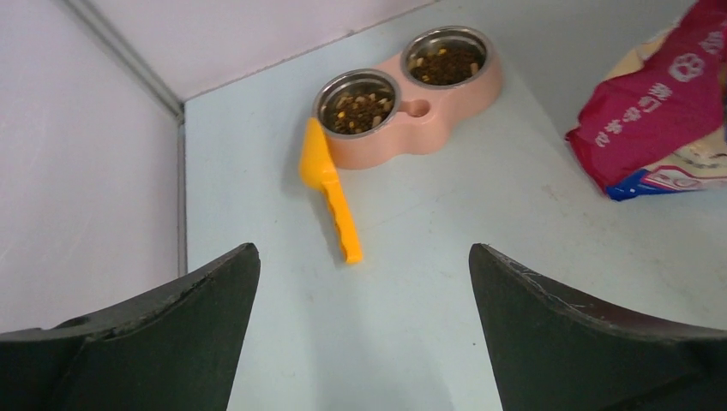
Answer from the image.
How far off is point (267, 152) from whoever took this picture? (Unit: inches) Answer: I'd say 23.6 inches.
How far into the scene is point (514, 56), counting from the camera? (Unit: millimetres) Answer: Maybe 578 millimetres.
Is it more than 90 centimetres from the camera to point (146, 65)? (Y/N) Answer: N.
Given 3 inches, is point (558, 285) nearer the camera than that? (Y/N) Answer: N.
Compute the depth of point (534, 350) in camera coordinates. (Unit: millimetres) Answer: About 91 millimetres.
